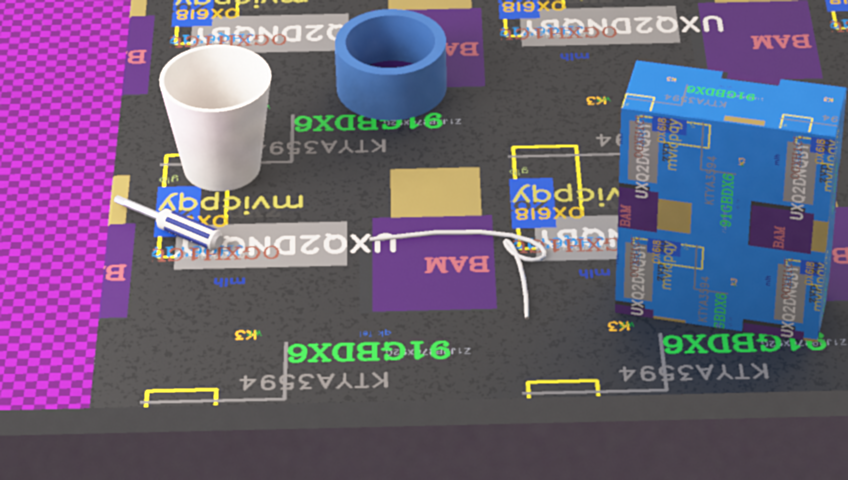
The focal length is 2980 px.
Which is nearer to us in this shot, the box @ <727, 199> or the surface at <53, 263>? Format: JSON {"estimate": "box @ <727, 199>"}
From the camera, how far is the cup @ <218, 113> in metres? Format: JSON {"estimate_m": 2.38}
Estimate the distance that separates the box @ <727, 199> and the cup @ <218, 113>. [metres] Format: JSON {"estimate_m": 0.43}
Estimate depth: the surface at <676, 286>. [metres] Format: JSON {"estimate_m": 2.29}
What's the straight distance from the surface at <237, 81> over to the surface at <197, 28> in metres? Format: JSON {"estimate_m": 0.18}
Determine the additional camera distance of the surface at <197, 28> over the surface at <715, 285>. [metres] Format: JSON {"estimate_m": 0.34}
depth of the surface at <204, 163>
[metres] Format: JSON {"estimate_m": 2.42}
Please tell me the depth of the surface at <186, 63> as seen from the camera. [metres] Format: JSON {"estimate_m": 2.44}
